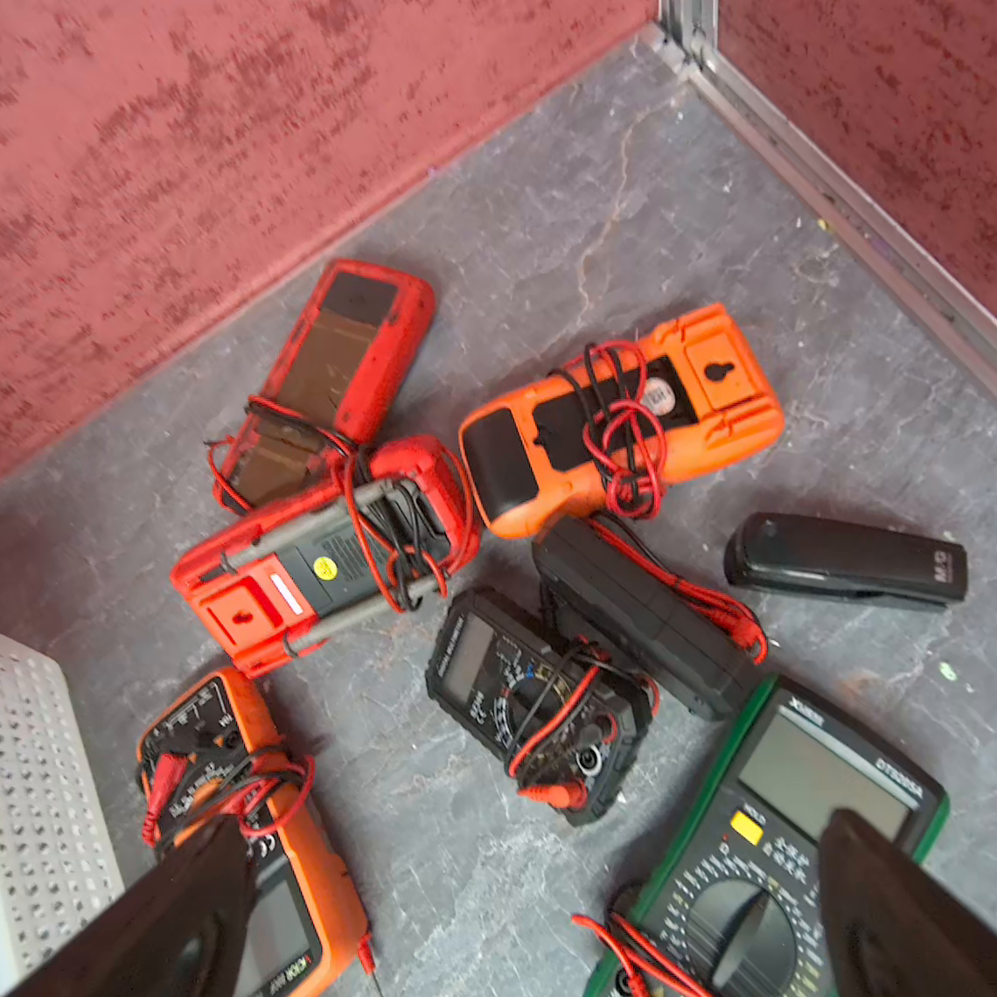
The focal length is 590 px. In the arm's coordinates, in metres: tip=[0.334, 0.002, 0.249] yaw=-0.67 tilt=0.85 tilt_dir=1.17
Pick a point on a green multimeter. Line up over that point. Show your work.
Green multimeter: pixel (728, 898)
Where the gripper would land: (658, 776)
Error right in the picture ≈ 0.030 m
Error up in the picture ≈ -0.044 m
Picture right, in the arm's axes = (cos(yaw), sin(yaw)) = (cos(-0.67), sin(-0.67)) = (0.784, -0.621)
Picture up, in the arm's axes = (-sin(yaw), cos(yaw)) = (0.621, 0.784)
Move = error right × picture right + error up × picture up = 0.030 × (0.784, -0.621) + (-0.044) × (0.621, 0.784) = (-0.004, -0.053) m
Goal = tip + move = (0.334, 0.002) + (-0.004, -0.053) = (0.330, -0.051) m
Length of the move = √((-0.004)² + (-0.053)²) = 0.053 m
Lined up before moving (within 0.02 m)? 0.053 ≥ 0.02, so no
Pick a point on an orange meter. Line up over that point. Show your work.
Orange meter: pixel (711, 399)
Where the gripper would land: (658, 776)
Error right in the picture ≈ 0.043 m
Error up in the picture ≈ 0.178 m
Picture right, in the arm's axes = (cos(yaw), sin(yaw)) = (cos(-0.67), sin(-0.67)) = (0.784, -0.621)
Picture up, in the arm's axes = (-sin(yaw), cos(yaw)) = (0.621, 0.784)
Move = error right × picture right + error up × picture up = 0.043 × (0.784, -0.621) + 0.178 × (0.621, 0.784) = (0.144, 0.113) m
Goal = tip + move = (0.334, 0.002) + (0.144, 0.113) = (0.478, 0.115) m
Length of the move = √(0.144² + 0.113²) = 0.183 m
Lined up before moving (within 0.02 m)? 0.183 ≥ 0.02, so no
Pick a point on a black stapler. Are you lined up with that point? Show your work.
Black stapler: pixel (827, 559)
Where the gripper would land: (658, 776)
Error right in the picture ≈ 0.087 m
Error up in the picture ≈ 0.092 m
Picture right, in the arm's axes = (cos(yaw), sin(yaw)) = (cos(-0.67), sin(-0.67)) = (0.784, -0.621)
Picture up, in the arm's axes = (-sin(yaw), cos(yaw)) = (0.621, 0.784)
Move = error right × picture right + error up × picture up = 0.087 × (0.784, -0.621) + 0.092 × (0.621, 0.784) = (0.125, 0.018) m
Goal = tip + move = (0.334, 0.002) + (0.125, 0.018) = (0.459, 0.020) m
Length of the move = √(0.125² + 0.018²) = 0.126 m
Lined up (within 0.02 m)? 0.126 ≥ 0.02, so no
